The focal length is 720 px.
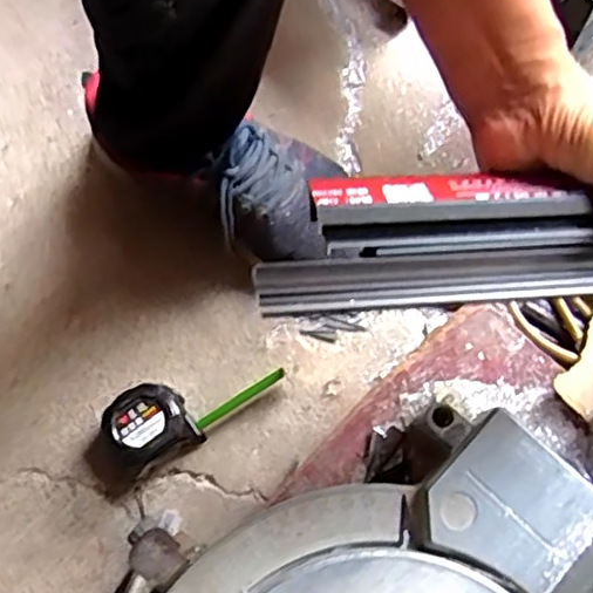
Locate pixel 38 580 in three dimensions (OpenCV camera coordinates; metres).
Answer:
(-0.212, 0.235, 0.593)

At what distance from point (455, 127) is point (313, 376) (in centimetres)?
27.5

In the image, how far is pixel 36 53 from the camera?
735 mm

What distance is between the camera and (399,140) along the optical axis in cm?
69.4

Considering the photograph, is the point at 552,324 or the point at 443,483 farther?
the point at 552,324

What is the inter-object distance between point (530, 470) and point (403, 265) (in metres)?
0.198

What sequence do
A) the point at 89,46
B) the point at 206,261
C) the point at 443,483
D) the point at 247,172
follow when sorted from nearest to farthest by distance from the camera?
1. the point at 443,483
2. the point at 247,172
3. the point at 206,261
4. the point at 89,46

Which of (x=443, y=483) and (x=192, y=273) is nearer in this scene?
(x=443, y=483)

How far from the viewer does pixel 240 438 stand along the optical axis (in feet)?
2.004

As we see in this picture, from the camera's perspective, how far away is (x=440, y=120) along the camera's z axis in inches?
27.28

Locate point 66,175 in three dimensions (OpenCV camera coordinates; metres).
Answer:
(-0.211, -0.110, 0.701)

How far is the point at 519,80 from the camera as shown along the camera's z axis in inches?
15.95

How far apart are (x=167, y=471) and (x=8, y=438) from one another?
140 millimetres

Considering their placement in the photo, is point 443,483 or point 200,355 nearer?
point 443,483

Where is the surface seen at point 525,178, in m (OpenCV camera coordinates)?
(0.135, -0.069, 0.424)

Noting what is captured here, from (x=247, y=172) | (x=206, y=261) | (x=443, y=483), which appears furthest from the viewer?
(x=206, y=261)

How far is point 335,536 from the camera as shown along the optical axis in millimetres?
499

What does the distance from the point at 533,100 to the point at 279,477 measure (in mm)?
357

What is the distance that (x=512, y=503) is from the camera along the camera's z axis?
1.589 ft

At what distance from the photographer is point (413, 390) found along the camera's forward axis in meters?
0.585

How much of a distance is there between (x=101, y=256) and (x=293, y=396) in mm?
221

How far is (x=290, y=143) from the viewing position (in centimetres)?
64.0

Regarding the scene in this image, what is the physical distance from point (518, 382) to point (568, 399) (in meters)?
0.042
